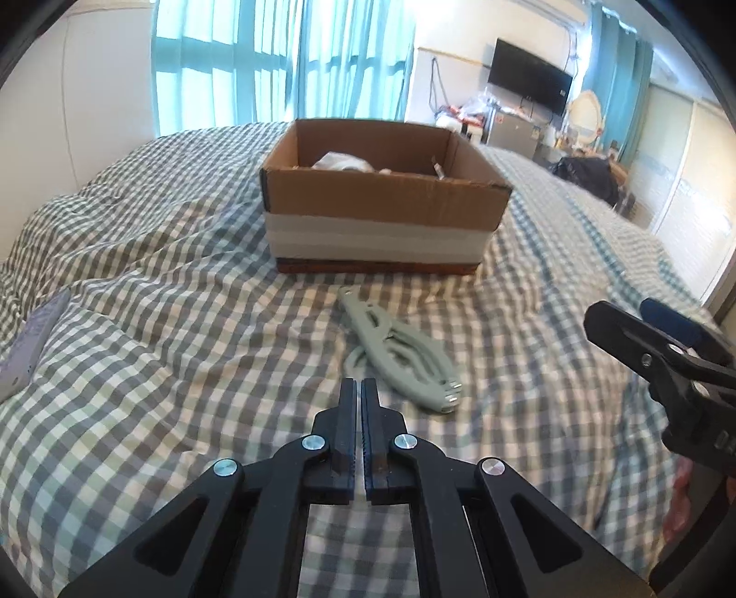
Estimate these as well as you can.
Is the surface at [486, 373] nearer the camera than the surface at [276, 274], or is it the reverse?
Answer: That's the surface at [486, 373].
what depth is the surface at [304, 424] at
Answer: 151 mm, roughly.
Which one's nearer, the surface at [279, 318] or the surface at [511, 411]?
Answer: The surface at [511, 411], it seems.
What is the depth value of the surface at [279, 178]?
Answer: Maybe 189 mm.
